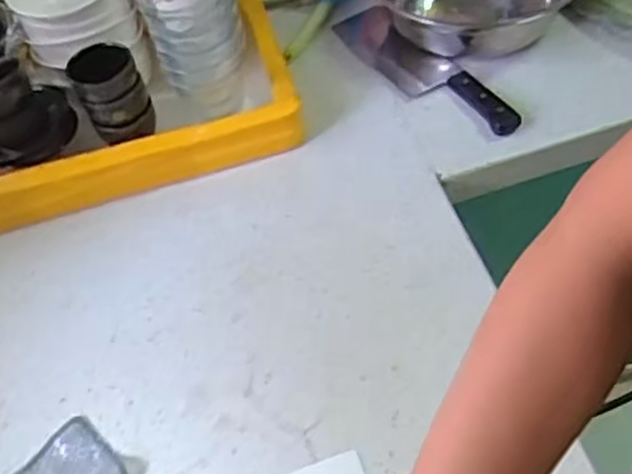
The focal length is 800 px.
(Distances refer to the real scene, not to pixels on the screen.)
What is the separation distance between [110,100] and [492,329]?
0.520 metres

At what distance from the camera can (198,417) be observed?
0.656 meters

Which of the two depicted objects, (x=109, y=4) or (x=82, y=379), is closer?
(x=82, y=379)

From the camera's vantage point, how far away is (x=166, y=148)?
775mm

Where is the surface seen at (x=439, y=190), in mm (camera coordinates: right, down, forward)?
(121, -46, 765)

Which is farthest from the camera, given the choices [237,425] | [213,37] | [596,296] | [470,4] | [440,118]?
[470,4]

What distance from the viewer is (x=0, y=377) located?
2.314 feet

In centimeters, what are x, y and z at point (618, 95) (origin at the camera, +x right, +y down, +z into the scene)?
(32.1, -15.0, 80.8)

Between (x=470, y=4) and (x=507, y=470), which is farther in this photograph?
(x=470, y=4)

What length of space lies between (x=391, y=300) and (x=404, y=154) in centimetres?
18.4

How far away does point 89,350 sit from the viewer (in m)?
0.710

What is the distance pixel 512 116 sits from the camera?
78.1 centimetres

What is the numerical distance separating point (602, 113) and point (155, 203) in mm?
465

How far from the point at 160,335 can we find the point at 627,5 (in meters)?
0.595

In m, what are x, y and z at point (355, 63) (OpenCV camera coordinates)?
(0.044, -0.194, 0.878)

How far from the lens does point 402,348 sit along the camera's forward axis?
0.658 meters

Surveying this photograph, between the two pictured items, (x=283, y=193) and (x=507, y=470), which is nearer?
(x=507, y=470)

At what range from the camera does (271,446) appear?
631mm

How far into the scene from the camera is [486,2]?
93.5cm

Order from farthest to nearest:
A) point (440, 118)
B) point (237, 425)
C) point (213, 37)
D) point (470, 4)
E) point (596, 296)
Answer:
1. point (470, 4)
2. point (440, 118)
3. point (213, 37)
4. point (237, 425)
5. point (596, 296)

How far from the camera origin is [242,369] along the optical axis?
67.5 cm

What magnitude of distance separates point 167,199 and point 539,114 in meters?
0.391

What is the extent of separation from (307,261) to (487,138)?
0.748 ft
